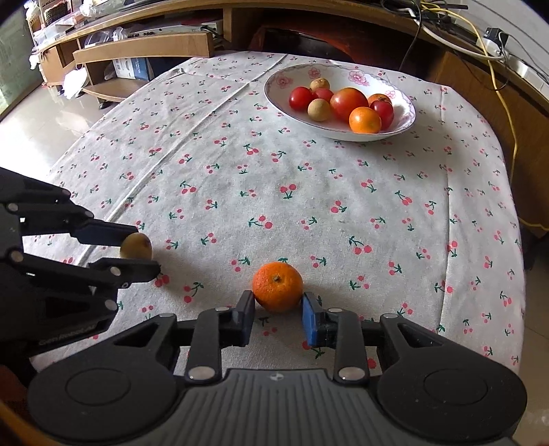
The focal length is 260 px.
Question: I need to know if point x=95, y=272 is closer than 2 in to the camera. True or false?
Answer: False

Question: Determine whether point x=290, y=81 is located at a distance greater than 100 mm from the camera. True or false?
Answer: True

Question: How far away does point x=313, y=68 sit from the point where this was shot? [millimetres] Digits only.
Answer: 303

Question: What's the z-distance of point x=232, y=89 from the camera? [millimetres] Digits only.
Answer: 321

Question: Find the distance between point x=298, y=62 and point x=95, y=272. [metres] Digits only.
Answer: 0.442

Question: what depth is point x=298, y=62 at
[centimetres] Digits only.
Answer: 37.3

